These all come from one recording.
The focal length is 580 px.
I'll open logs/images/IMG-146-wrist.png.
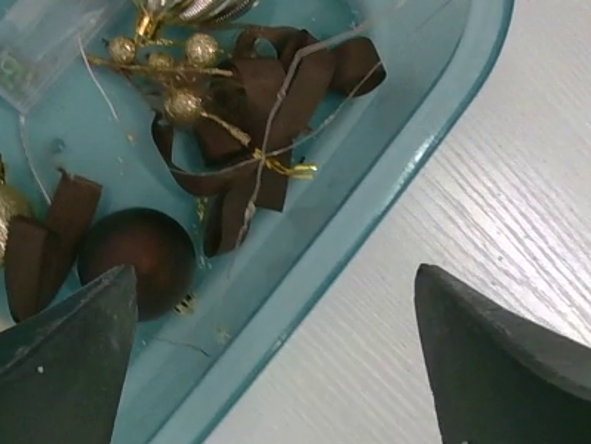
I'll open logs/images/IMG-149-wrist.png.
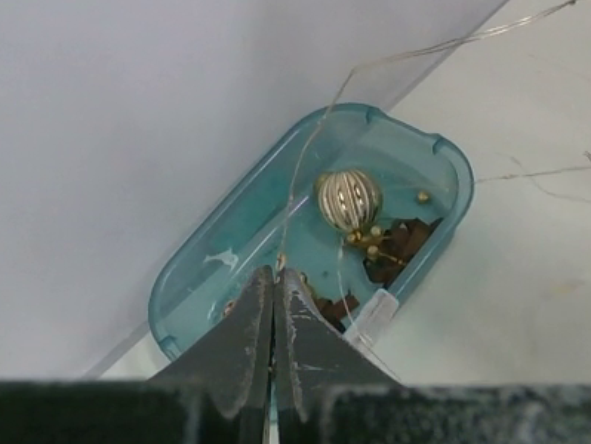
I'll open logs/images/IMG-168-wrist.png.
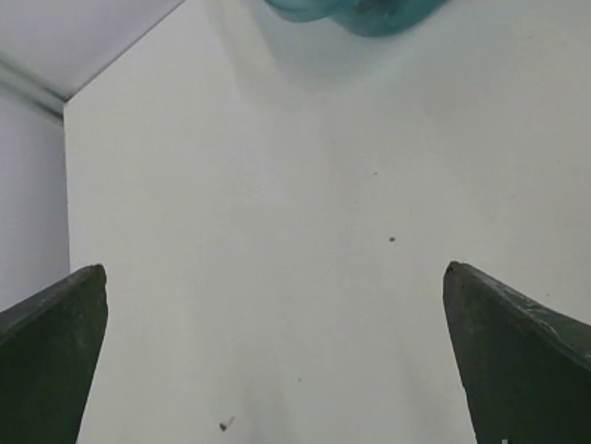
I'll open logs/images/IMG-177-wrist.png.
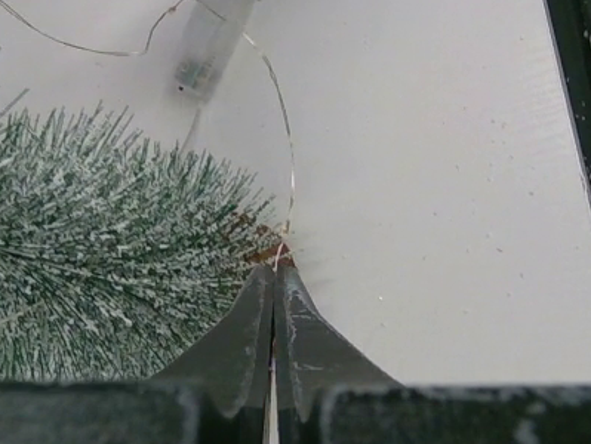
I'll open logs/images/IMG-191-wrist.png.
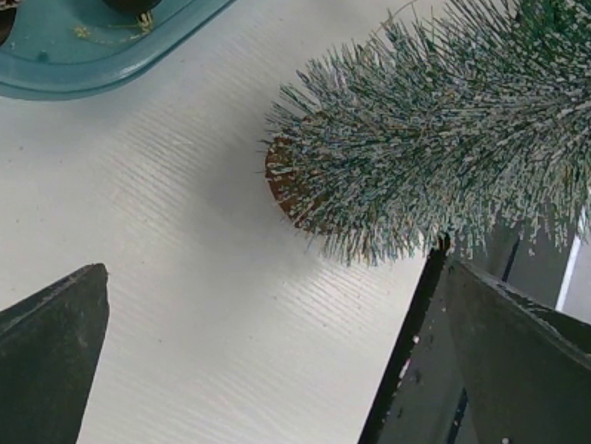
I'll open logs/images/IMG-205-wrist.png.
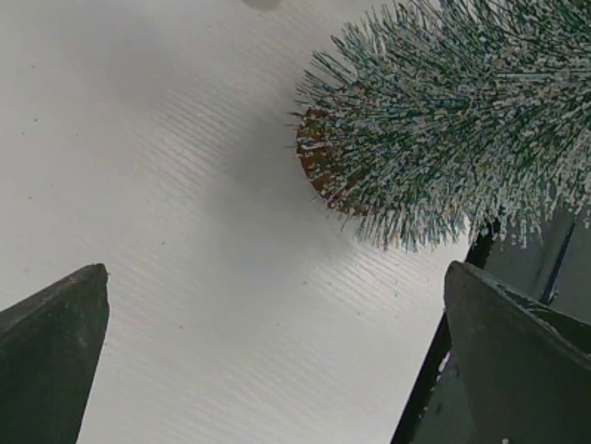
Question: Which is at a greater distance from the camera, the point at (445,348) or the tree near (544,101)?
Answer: the point at (445,348)

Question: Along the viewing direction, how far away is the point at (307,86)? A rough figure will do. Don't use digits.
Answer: three hundred eighty-five millimetres

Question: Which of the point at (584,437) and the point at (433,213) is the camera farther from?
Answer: the point at (433,213)

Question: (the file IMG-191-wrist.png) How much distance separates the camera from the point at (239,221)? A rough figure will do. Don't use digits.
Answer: three hundred eighty-nine millimetres

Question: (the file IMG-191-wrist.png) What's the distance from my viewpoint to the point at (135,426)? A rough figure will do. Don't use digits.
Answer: three hundred thirty-four millimetres

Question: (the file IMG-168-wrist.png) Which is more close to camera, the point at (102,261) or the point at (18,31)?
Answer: the point at (102,261)

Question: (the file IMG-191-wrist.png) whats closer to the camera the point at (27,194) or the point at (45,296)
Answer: the point at (45,296)

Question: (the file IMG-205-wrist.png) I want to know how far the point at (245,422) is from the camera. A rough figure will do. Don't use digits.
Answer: three hundred thirty-five millimetres

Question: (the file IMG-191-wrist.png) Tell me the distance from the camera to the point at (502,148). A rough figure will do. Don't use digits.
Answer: two hundred thirty-nine millimetres

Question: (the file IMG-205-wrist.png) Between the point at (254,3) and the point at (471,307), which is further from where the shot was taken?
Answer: the point at (254,3)

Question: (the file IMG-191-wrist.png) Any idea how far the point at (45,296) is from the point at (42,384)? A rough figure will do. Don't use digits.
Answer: eighteen millimetres

